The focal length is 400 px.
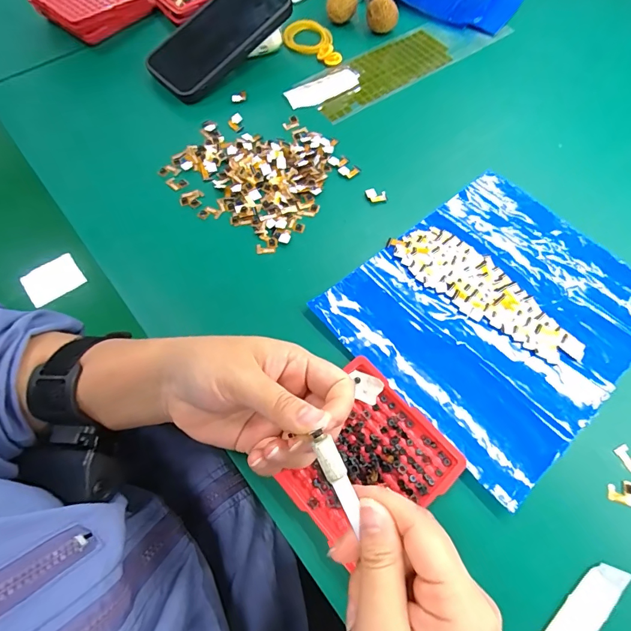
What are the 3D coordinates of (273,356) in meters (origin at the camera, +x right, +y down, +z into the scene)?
(-0.024, 0.024, 0.230)

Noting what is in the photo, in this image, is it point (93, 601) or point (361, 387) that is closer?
point (93, 601)

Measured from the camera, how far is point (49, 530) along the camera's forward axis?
198 mm

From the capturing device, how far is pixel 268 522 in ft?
1.083

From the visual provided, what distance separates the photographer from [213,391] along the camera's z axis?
0.689ft

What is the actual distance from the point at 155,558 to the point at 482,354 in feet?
0.856

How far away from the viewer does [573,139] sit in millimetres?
404

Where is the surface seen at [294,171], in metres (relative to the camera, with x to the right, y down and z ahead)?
(-0.020, -0.134, 0.372)

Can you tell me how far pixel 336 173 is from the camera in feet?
1.239

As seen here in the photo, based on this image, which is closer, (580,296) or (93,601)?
(93,601)

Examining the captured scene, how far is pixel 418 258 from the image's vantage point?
0.333 metres

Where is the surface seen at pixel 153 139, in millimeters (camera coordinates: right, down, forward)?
(-160, -174, 395)

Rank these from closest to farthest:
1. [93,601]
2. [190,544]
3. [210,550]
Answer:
[93,601] → [190,544] → [210,550]

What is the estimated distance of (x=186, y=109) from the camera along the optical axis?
16.28 inches

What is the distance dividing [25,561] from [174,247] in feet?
0.763

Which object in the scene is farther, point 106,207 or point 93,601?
point 106,207

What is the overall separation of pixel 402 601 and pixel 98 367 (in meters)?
0.207

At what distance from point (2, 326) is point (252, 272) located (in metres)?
0.171

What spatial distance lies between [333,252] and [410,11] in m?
0.369

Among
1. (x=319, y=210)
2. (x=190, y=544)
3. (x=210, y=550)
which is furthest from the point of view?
(x=319, y=210)

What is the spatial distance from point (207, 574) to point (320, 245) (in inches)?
10.05

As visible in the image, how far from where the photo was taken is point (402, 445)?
268mm

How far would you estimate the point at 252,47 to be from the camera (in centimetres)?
41.7
